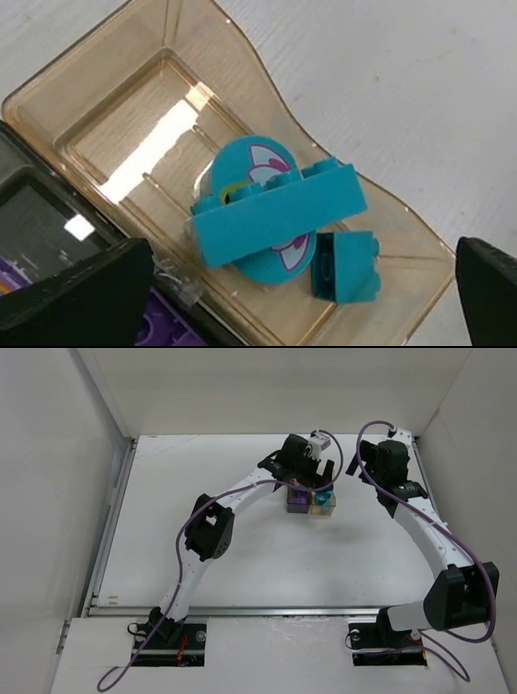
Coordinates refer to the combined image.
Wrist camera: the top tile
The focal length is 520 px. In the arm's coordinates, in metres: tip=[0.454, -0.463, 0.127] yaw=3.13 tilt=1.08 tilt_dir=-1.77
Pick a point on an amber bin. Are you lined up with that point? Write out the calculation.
Amber bin: pixel (106, 67)
Spot straight below the gripper: (255, 257)
Offset right in the picture ≈ -0.060 m
Offset up in the picture ≈ 0.074 m
Picture right, in the arm's axes = (cos(yaw), sin(yaw)) = (cos(3.13), sin(3.13)) = (-1.000, 0.012)
Picture up, in the arm's axes = (-sin(yaw), cos(yaw)) = (-0.012, -1.000)
Move = offset right × picture right + offset up × picture up = -0.060 × (-1.000, 0.012) + 0.074 × (-0.012, -1.000) = (0.059, -0.075) m
Target = tip + move = (0.454, -0.463) + (0.059, -0.075) = (0.513, -0.538) m
Distance to move = √(0.059² + (-0.075)²) = 0.095 m
Lined up (within 0.02 m)? 0.095 ≥ 0.02, so no
